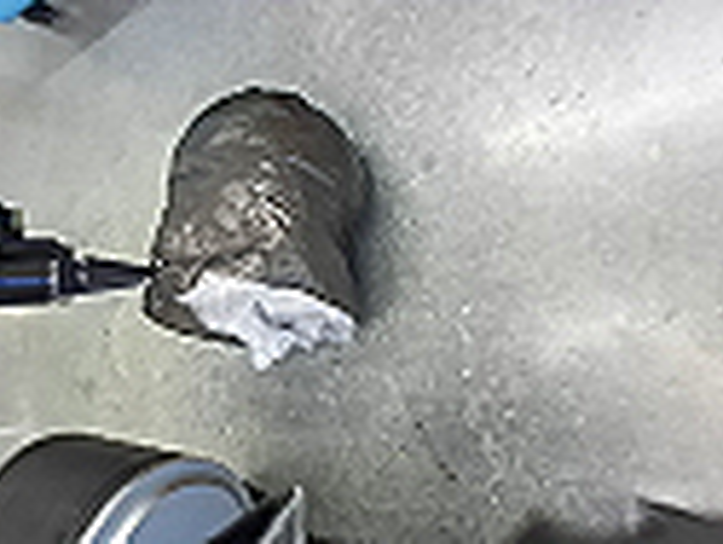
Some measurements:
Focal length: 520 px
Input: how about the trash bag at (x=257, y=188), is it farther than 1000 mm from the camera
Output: No.
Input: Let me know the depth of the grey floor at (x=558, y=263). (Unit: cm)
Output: 57.2 cm.
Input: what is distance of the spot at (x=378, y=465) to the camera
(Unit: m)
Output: 0.697 m.
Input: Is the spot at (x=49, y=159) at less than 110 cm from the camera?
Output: No.
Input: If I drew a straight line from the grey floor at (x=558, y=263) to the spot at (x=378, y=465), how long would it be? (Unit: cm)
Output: 35.5 cm.
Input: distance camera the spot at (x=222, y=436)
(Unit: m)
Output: 0.900 m.
